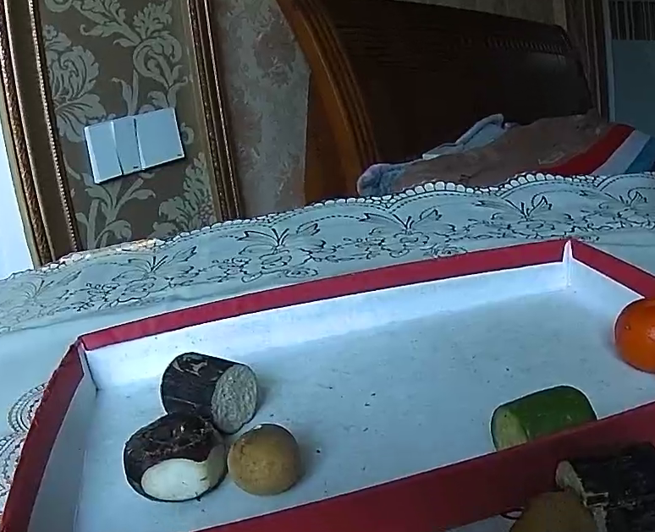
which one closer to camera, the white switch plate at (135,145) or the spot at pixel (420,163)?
The white switch plate at (135,145).
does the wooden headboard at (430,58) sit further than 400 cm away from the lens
No.
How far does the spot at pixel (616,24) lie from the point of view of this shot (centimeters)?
327.2 cm.
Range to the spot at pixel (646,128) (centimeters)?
333.8 cm.
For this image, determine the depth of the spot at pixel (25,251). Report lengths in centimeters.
84.3 cm.
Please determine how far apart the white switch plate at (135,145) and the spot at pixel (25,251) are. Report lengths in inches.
9.6 in.
